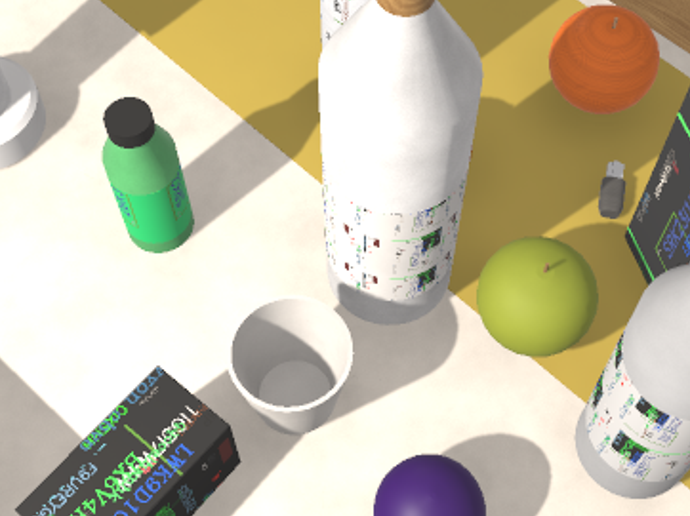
what's the real distance the bottle located at <145, 178> to the box located at <132, 482>
Use millimeters. 193 mm
what's the gap in depth from point <647, 324> to point <359, 315>
Use millimeters. 212 mm
Which is nearest the camera out of the box located at <132, 482> and point <422, 67>? point <422, 67>
How far off is the bottle located at <145, 178> from whoever took this picture, in millimeters? 731 mm
Work out how far point <193, 412> is from point <641, 63>. Use millimeters. 404 mm
closer to camera: point <46, 425> or point <143, 515>? point <143, 515>
